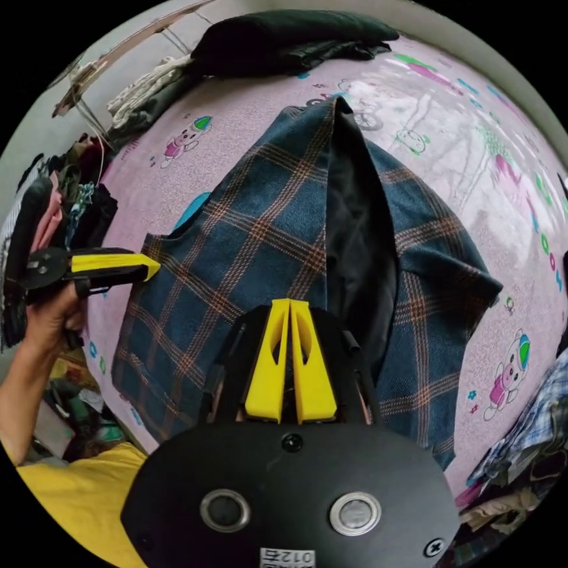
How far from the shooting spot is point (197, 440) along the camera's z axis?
0.126 feet

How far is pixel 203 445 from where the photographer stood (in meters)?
0.037

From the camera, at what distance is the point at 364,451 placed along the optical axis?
0.035m

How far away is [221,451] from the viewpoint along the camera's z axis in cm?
3.7

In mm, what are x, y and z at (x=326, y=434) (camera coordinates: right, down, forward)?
(12, 44, 41)

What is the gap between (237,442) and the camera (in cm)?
3.9

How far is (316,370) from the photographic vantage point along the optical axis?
0.070 meters

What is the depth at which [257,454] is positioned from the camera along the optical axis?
3.6 centimetres

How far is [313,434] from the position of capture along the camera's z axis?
0.041 metres

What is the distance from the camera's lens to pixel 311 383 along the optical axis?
2.54 inches
